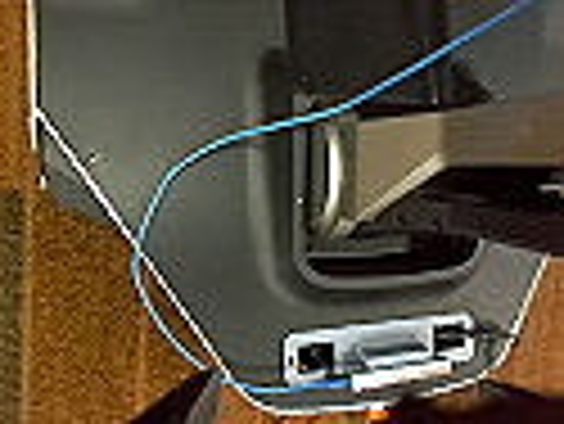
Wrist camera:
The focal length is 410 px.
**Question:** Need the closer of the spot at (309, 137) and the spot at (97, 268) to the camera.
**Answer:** The spot at (309, 137).

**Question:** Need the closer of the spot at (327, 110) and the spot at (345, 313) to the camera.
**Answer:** The spot at (327, 110).

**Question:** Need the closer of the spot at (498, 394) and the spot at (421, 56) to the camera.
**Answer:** The spot at (498, 394).

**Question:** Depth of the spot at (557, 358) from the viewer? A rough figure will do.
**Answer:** 98 centimetres.

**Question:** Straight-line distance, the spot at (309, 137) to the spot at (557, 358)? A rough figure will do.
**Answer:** 98 centimetres.

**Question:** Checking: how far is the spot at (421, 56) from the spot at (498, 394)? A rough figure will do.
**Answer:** 46 centimetres.

